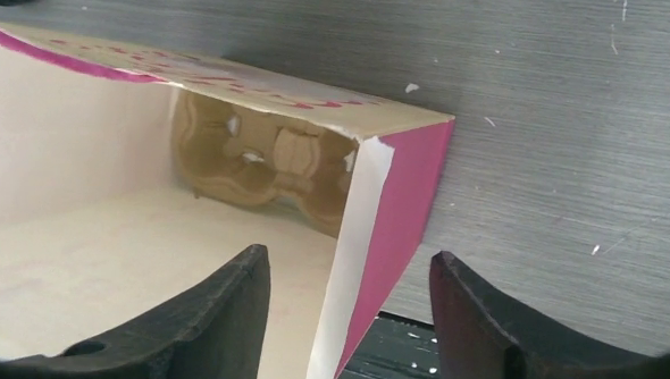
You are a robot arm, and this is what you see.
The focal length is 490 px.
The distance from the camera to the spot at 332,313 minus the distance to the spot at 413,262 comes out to -10.3 inches.
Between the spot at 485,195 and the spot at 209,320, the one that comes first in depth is the spot at 209,320.
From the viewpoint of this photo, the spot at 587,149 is 13.7 inches away.
